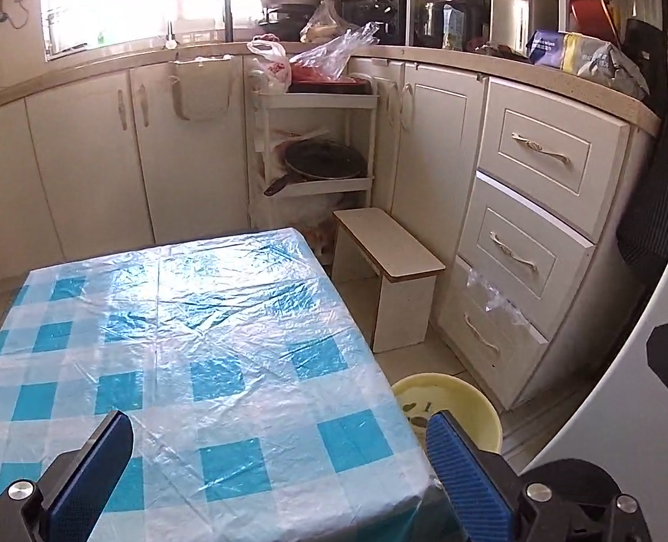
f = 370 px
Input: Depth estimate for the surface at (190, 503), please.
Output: Approximately 234 mm
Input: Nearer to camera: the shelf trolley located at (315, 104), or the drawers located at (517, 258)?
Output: The drawers
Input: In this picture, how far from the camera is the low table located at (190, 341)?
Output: Approximately 397 mm
